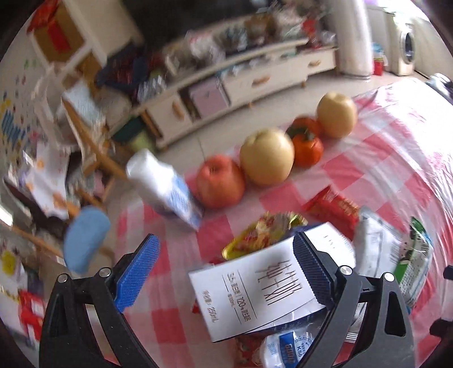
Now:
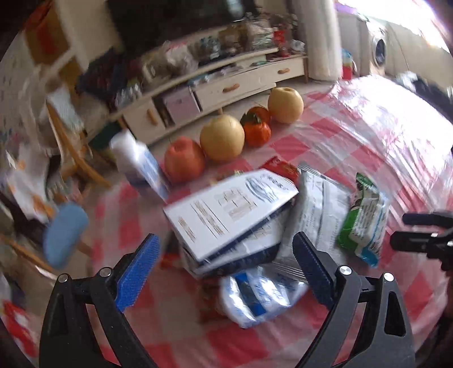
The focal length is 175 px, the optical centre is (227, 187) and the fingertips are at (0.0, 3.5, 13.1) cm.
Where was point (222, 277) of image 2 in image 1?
[265, 336]
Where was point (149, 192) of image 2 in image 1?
[179, 222]
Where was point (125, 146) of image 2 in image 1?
[147, 174]
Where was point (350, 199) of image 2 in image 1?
[400, 249]
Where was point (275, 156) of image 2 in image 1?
[328, 185]
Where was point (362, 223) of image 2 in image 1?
[407, 280]
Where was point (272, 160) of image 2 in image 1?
[326, 192]
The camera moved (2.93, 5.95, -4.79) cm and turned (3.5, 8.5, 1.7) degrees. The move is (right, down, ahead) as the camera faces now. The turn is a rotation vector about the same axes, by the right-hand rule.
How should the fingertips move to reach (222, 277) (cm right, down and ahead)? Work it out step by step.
Same point in image 1: (265, 336)
Lens distortion: too large to triangulate
Depth ≈ 14.8 cm
Right of the camera ≈ -0.5 cm
Down from the camera ≈ 8.5 cm
From the fingertips = (right, down, depth) - fingertips = (-0.5, 8.5, 14.8) - (0.0, 3.5, 13.1) = (-0.5, 5.0, 1.7) cm
Between the fingers? no
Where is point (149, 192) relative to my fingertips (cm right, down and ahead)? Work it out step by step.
Same point in image 1: (179, 222)
Lens distortion: small
With the camera's turn undone = (179, 222) rotated by (-3.5, -8.5, -1.7) degrees = (150, 237)
Parallax in y = 237 - 192 = 45 px
Pixels from centre = 237 - 187 = 50 px
Depth = (focal length · move down - pixels from centre · move ahead) / parallax = (175 · 5.95 - 50 · (-4.79)) / 45 = (1041.25 - (-239.5)) / 45 = 1280.75 / 45 = 28.5 cm
Right of the camera ≈ -13.6 cm
Down from the camera ≈ 0.9 cm
From the fingertips = (right, down, depth) - fingertips = (-13.6, 0.9, 28.5) - (0.0, 3.5, 13.1) = (-13.6, -2.6, 15.4) cm
Between the fingers? no
